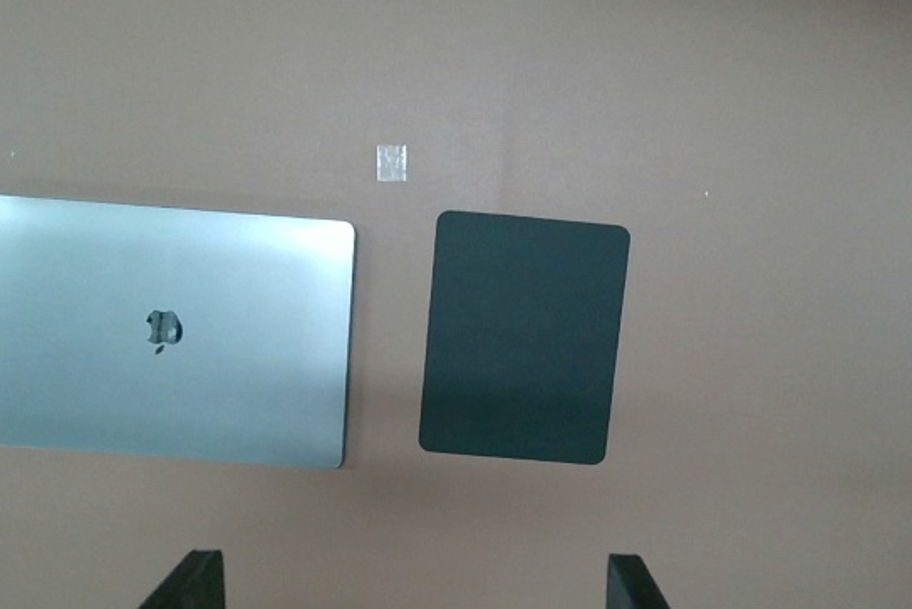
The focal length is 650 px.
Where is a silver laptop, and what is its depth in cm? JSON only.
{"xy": [153, 331], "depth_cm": 54.2}
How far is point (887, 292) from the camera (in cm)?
55.7
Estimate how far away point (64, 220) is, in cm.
53.2
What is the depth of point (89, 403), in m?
0.55
